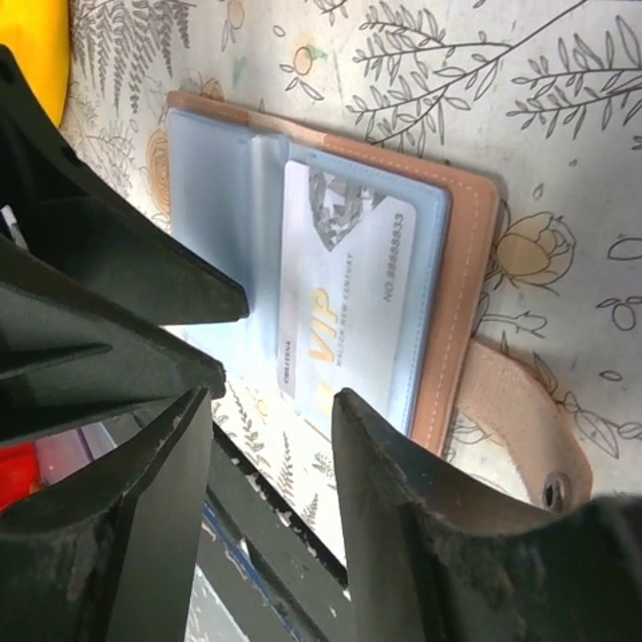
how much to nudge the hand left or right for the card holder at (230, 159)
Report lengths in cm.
left: 1.4
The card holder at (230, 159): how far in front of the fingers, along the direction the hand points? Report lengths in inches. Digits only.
3.6
